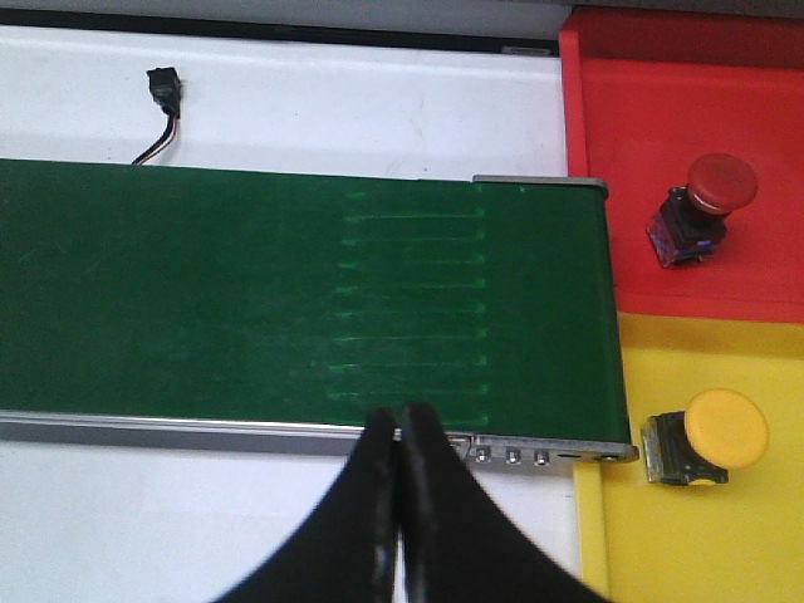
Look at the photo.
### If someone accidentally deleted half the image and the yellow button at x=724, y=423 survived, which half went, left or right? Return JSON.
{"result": "left"}

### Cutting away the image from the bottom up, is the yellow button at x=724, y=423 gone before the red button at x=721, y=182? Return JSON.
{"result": "yes"}

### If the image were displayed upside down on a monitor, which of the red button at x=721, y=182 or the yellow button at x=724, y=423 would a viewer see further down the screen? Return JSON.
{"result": "the red button"}

